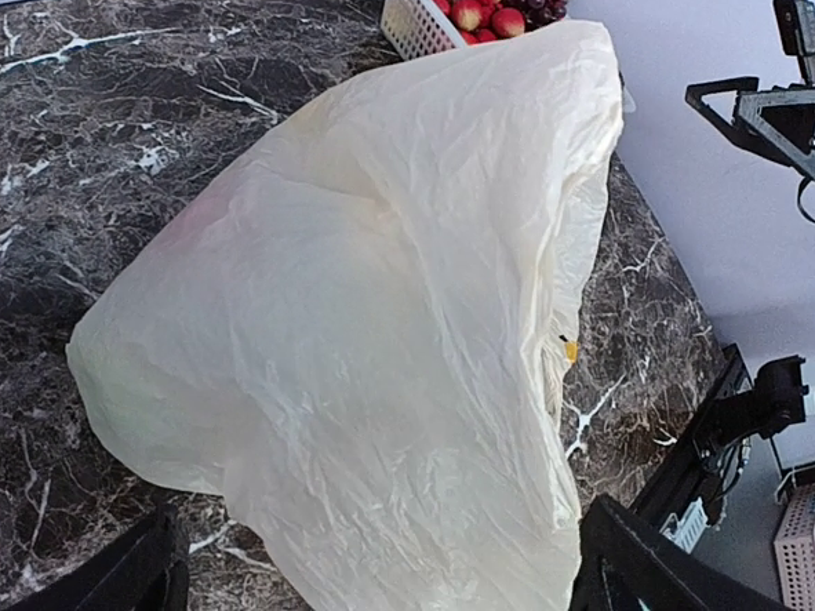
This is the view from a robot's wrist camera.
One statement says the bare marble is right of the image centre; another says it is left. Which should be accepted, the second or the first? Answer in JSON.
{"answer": "the second"}

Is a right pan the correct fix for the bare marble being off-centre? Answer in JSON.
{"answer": "no"}

